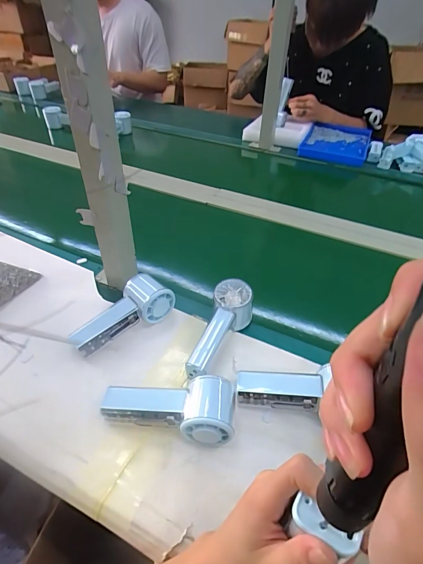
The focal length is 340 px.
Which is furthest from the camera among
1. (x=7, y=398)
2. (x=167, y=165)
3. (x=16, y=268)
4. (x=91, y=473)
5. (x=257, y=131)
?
(x=167, y=165)

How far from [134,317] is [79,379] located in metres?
0.107

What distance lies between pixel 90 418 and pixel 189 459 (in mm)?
125

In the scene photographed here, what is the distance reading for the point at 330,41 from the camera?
985 mm

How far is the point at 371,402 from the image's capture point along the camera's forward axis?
108 mm

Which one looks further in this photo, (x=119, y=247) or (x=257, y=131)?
(x=257, y=131)

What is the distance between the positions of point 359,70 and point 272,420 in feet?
3.867

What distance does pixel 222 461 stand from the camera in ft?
1.208

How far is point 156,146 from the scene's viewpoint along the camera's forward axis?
1172 mm

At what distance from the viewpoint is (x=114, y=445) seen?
37.5 cm

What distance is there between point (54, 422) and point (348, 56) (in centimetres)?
125.4

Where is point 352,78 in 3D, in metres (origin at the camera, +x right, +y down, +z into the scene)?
(0.469, -0.676, 1.116)

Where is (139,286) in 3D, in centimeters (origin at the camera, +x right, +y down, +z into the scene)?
(-10.8, 0.7, 50.7)

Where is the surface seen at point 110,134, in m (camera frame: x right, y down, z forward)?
(-0.117, -0.171, 0.389)

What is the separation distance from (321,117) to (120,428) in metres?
1.139

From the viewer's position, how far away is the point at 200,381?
383 mm

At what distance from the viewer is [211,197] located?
820 mm

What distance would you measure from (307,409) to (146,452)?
0.189m

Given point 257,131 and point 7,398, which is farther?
point 257,131

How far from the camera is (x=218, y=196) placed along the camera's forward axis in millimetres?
815

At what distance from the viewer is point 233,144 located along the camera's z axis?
1.074 metres

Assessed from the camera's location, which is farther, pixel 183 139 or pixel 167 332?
pixel 183 139

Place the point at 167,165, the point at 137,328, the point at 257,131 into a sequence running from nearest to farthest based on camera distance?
the point at 137,328 → the point at 257,131 → the point at 167,165
